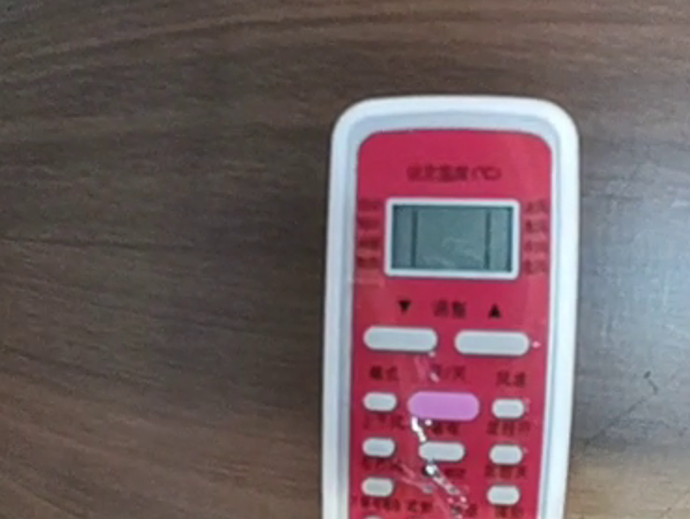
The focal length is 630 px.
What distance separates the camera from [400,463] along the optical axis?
5.05 inches

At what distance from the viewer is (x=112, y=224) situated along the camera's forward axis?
0.17 meters

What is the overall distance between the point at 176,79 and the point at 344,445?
106 millimetres

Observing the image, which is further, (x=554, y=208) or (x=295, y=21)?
(x=295, y=21)

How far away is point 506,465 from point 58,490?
0.439 ft

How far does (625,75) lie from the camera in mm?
137

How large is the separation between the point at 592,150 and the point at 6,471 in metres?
0.20

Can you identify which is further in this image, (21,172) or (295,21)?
(21,172)

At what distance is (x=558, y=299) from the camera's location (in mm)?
124

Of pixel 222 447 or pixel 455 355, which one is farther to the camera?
pixel 222 447

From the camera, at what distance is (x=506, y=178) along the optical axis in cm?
12.6

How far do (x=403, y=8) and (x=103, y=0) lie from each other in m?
0.09

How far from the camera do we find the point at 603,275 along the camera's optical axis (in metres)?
0.14

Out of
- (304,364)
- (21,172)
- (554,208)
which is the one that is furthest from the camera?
(21,172)

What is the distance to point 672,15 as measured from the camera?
0.13m

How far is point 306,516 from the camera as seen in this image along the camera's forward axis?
151 mm

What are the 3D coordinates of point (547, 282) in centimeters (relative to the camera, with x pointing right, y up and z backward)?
(4.1, -0.5, -12.3)

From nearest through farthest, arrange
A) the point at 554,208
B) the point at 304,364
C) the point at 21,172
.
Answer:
the point at 554,208, the point at 304,364, the point at 21,172

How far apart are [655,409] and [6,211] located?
0.19m

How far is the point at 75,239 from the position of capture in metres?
0.17

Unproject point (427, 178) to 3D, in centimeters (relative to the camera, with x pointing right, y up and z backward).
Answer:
(1.7, 1.7, -12.9)

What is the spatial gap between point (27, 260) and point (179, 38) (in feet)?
0.26

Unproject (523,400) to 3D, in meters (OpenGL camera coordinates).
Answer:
(0.036, -0.029, -0.122)
